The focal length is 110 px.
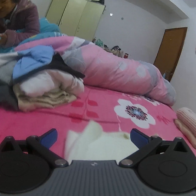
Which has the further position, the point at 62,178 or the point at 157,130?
the point at 157,130

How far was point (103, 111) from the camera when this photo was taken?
442 millimetres

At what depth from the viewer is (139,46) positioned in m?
2.33

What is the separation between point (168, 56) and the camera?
1929mm

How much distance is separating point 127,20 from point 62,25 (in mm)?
1447

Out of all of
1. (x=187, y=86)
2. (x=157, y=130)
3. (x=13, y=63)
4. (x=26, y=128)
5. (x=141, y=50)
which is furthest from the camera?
(x=141, y=50)

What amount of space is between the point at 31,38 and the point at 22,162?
62.6 cm

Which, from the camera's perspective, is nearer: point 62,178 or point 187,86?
point 62,178

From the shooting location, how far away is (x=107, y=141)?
0.25 meters

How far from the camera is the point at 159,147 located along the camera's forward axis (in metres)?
0.07

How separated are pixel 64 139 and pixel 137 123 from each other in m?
0.32

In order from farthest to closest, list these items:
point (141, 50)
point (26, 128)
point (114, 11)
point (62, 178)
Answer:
point (141, 50)
point (114, 11)
point (26, 128)
point (62, 178)

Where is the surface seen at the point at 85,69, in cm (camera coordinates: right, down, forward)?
(-5.9, -14.5, 54.9)

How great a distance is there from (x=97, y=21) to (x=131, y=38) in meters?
0.91

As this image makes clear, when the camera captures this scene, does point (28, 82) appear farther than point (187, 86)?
No

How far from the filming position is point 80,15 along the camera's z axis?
65.06 inches

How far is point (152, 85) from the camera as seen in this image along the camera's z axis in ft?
2.64

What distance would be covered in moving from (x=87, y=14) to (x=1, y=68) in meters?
2.02

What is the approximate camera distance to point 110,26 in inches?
83.71

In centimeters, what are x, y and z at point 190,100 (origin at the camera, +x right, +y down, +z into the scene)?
(140.7, 2.1, 127.8)

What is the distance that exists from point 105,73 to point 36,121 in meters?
0.43

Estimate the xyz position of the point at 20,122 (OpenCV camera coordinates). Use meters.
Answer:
(-0.190, 0.057, 0.224)

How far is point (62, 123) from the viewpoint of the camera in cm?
29.2
